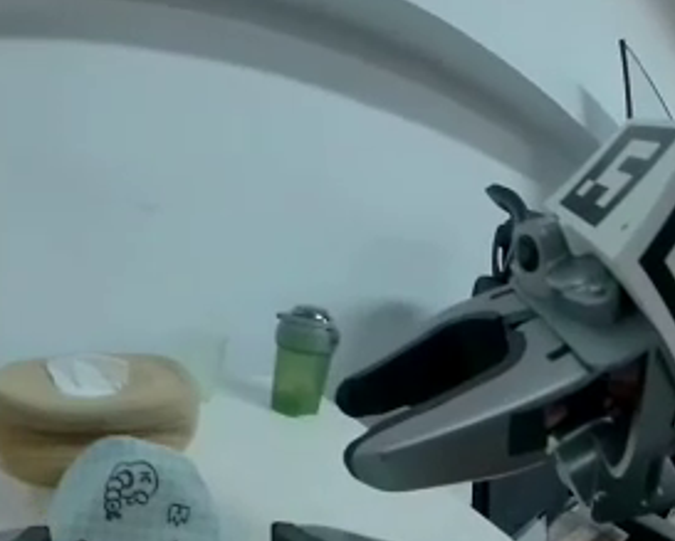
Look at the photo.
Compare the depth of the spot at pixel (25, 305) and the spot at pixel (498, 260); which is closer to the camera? spot at pixel (25, 305)
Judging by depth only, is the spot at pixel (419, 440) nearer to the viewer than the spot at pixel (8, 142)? yes
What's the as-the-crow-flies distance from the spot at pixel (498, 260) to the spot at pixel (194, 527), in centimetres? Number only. 75.5
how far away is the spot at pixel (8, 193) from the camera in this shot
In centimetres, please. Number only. 44.4
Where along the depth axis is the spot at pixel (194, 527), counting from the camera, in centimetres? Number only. 20.9
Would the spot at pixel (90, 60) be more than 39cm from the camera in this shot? yes
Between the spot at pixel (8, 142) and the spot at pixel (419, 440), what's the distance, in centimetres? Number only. 67.7
